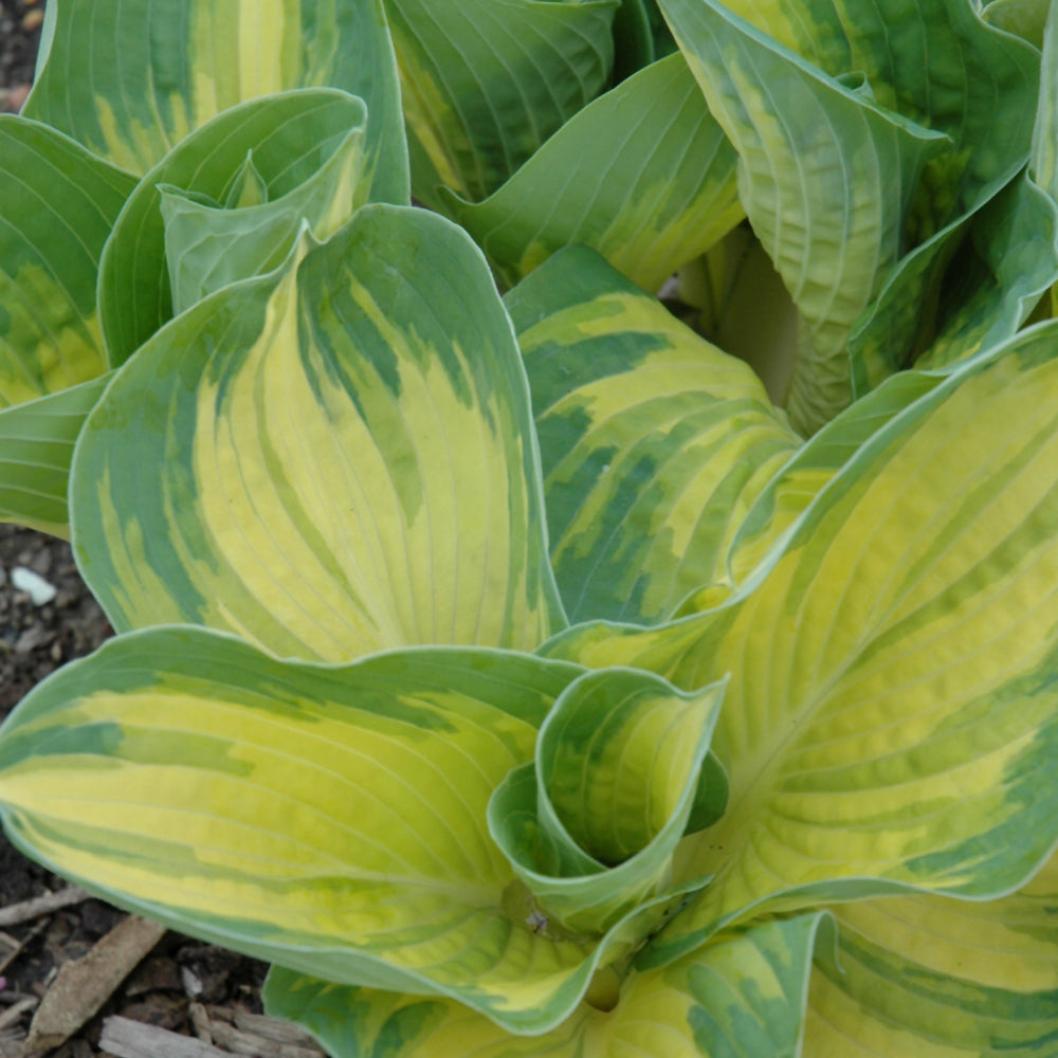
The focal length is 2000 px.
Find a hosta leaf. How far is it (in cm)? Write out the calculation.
Position in the image: (325, 459)
Edge pixels: (75, 540), (524, 396)
Apparent size = √((524 - 75)² + (540 - 396)²) = 472 px
True size ≈ 10.4 cm
Distance from the camera = focal length × true size / apparent size = 2000 × 10.4 / 472 = 44.1 cm
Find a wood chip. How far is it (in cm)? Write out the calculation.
Position in the image: (274, 1029)
Edge pixels: (233, 1016), (318, 1044)
Apparent size = √((318 - 233)² + (1044 - 1016)²) = 89 px
True size ≈ 2.4 cm
Distance from the camera = focal length × true size / apparent size = 2000 × 2.4 / 89 = 53.9 cm
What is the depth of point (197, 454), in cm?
43.9
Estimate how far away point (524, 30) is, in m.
0.51
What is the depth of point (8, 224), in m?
0.48
